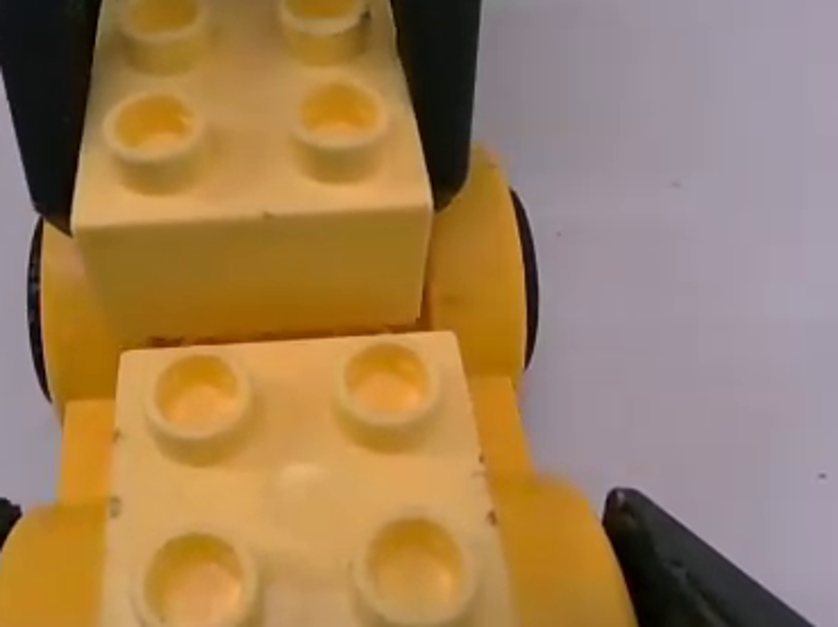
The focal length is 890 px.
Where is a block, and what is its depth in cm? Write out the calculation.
Position in the image: (255, 203)
Edge pixels: (78, 172), (420, 149)
Size in pixels = √((420 - 78)² + (172 - 149)²) = 343 px
Physical size ≈ 3.3 cm
Depth = focal length · physical size / size in pixels = 890 · 3.3 / 343 = 8.6 cm
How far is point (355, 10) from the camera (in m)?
0.093
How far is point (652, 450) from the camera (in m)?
0.118
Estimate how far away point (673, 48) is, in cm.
17.3
